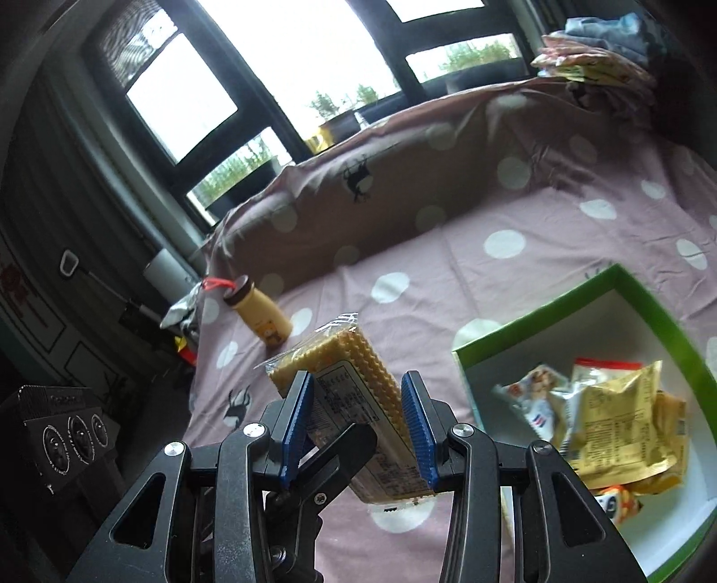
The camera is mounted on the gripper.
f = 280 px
Does the surface at 326,273 appear closer to the camera than the surface at 330,346 in this picture? True or false?
Answer:
false
Which of these is closer to the viewer: the surface at 506,363 or the surface at 144,258? Tell me briefly.
Answer:
Closer: the surface at 506,363
How far off is the surface at 360,512 from whoever took this picture? Tell me briefly.
Answer:
Close to 225 millimeters.
Let me know the depth of the surface at 352,171. Answer in a sentence.
Answer:
Its depth is about 536 millimeters.
